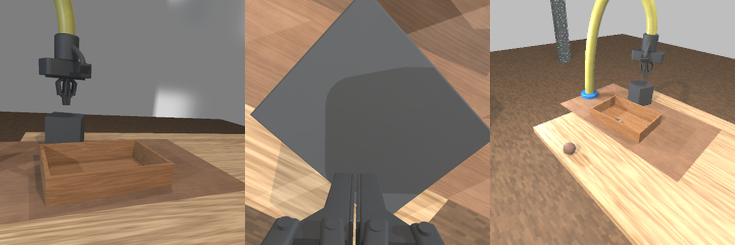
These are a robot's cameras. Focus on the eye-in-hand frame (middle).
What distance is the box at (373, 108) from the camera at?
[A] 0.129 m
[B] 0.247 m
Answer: A
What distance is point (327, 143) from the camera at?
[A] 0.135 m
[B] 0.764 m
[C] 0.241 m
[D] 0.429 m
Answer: A
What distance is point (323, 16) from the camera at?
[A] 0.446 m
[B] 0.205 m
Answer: B
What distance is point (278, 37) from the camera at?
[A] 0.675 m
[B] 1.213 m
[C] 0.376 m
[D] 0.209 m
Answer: D
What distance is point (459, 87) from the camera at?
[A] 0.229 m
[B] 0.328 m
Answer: A
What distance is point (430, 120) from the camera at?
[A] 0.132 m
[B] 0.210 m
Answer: A
